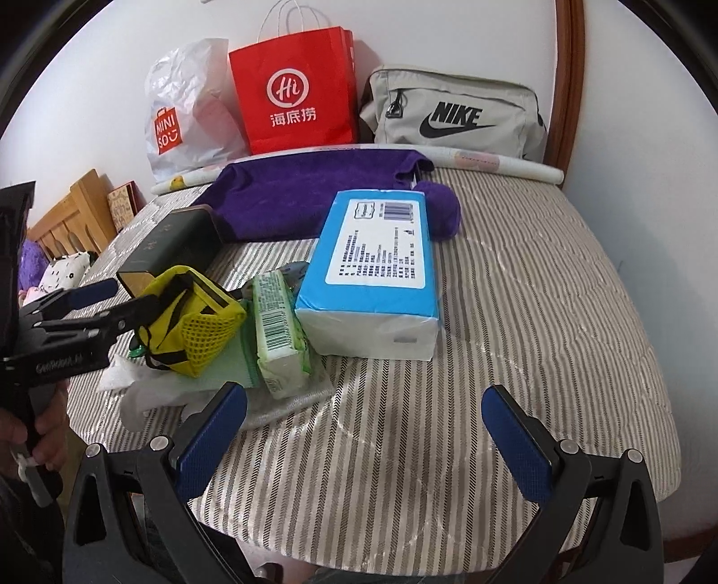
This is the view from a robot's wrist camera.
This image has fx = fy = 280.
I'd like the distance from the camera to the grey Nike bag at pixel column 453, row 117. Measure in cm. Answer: It's about 38.7 cm away.
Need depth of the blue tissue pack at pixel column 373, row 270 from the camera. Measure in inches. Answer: It's about 7.1 in away.
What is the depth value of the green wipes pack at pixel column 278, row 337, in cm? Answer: Roughly 15.5 cm.
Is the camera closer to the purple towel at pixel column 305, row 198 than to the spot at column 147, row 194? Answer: yep
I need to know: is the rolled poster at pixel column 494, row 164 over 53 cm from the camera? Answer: nope
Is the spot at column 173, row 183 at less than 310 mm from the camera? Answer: nope
